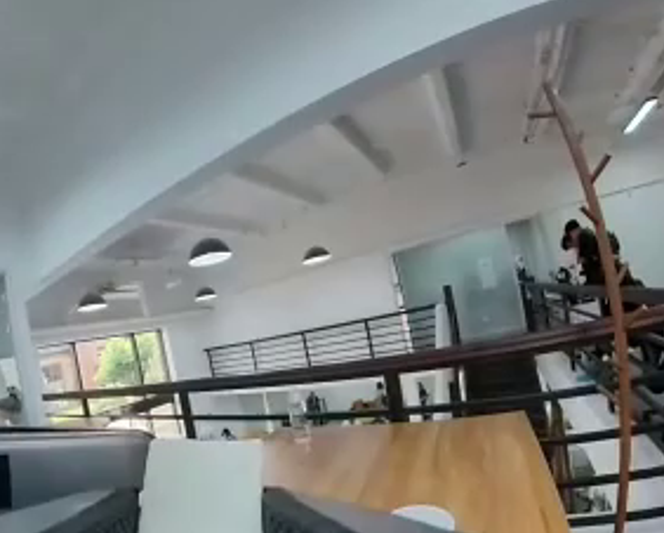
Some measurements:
Of the point at (217, 520) and the point at (208, 277), the camera is closer to the point at (217, 520).
Measured in 3D, the distance from the point at (231, 517) to the point at (342, 328) is 6.51 metres.
A string stretched from the point at (50, 79) to the point at (217, 520) would measure 3.20 metres.
The depth at the point at (156, 340) is 6.57 metres.
The real-world distance between the point at (384, 222) and the point at (208, 277) is approximately 3.61 metres.
Between the point at (342, 328) and the point at (231, 517), the one closer to the camera is the point at (231, 517).
The distance from the camera to the point at (384, 222) minus the distance to the point at (50, 79) comes out to 4.50 metres.
